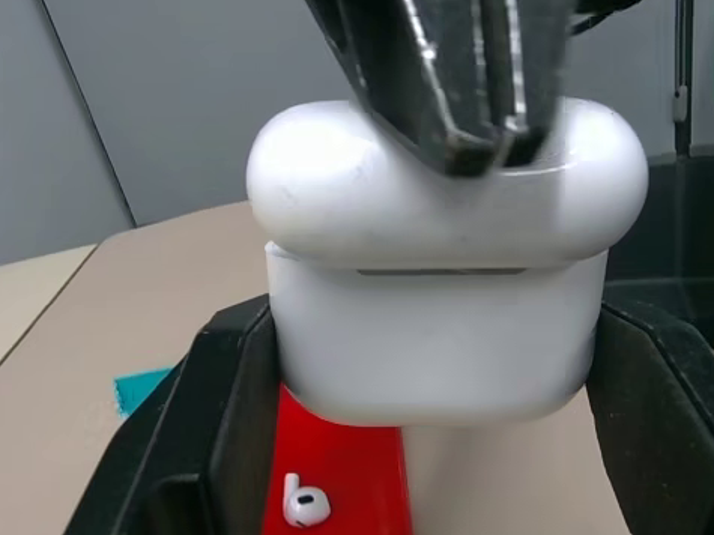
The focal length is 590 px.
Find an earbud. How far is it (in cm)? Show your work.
Location: (304, 502)
Endpoints: (283, 500), (328, 500)
Size in pixels = 328 - 283 = 45 px
Physical size ≈ 1.8 cm
Depth = focal length × physical size / size in pixels = 590 × 1.8 / 45 = 23.6 cm
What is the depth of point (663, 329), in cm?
7.7
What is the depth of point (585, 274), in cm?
7.9
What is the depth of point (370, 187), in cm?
6.8
